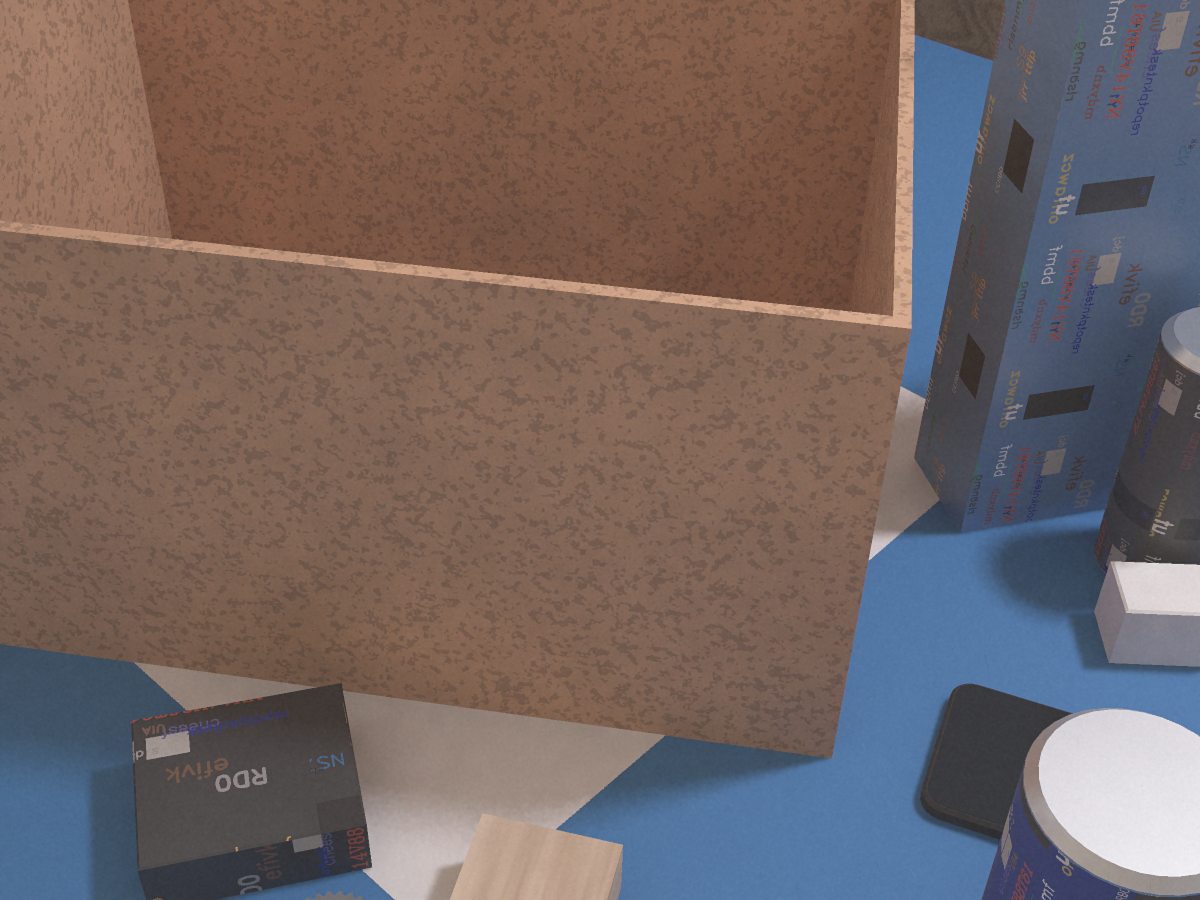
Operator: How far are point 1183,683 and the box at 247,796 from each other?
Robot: 401 mm
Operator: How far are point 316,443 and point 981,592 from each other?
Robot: 324 mm
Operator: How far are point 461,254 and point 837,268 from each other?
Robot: 208 mm
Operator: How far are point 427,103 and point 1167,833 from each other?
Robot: 518 mm
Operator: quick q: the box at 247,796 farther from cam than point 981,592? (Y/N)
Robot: N
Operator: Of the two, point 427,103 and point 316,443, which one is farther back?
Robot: Point 427,103
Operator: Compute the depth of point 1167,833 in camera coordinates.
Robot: 489 mm
